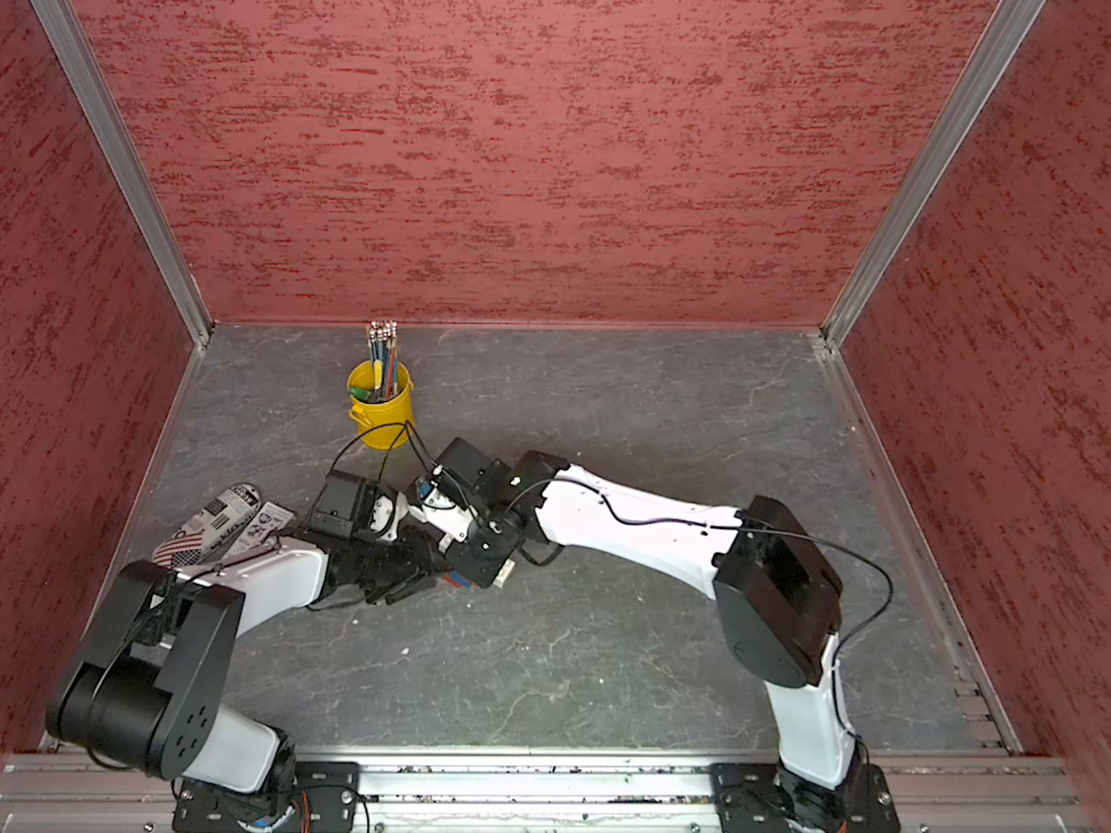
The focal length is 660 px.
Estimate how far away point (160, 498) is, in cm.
100.6
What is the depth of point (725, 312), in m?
1.243
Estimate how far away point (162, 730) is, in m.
0.433
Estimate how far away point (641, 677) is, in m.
0.847
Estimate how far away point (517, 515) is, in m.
0.633
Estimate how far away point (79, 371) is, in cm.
90.6
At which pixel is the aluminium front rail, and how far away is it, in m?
(408, 803), 0.769 m
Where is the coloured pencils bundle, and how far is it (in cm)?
(384, 349), 97.7 cm
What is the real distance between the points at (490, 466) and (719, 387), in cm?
60.9
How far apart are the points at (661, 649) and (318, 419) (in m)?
0.632
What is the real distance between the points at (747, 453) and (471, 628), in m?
0.524
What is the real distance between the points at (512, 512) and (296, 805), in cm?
43.7
